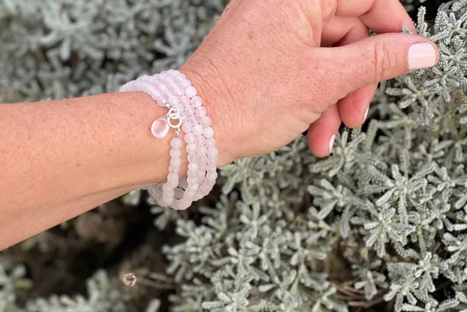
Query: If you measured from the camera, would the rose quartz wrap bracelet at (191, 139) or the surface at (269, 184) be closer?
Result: In this photo, of the rose quartz wrap bracelet at (191, 139) and the surface at (269, 184), the one closer to the camera is the rose quartz wrap bracelet at (191, 139).
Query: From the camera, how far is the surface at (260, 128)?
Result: The distance between the lens and the surface at (260, 128) is 0.504 m.
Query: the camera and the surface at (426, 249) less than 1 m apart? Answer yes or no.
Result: yes
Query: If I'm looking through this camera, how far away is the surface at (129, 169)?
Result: From the viewpoint of this photo, the surface at (129, 169) is 0.498 m away.
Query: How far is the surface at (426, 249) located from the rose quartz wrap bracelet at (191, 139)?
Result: Between the surface at (426, 249) and the rose quartz wrap bracelet at (191, 139), the distance is 0.149 m.
